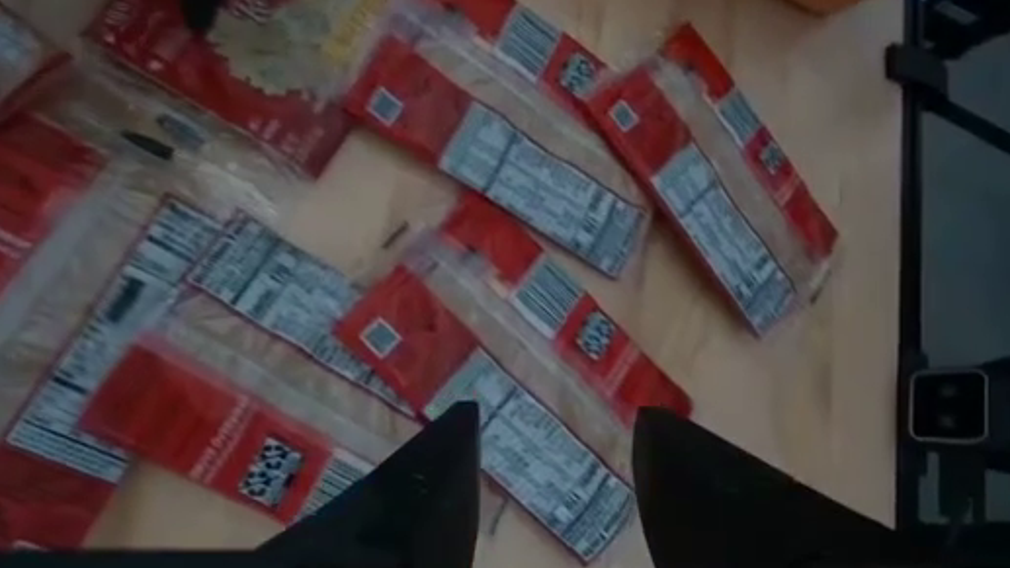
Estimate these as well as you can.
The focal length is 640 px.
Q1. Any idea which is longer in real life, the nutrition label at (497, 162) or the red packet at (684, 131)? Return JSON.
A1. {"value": "red packet"}

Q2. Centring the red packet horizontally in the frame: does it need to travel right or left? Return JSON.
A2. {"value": "left"}

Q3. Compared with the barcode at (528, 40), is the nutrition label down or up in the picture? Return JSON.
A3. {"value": "down"}

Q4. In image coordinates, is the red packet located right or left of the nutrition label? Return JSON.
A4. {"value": "right"}

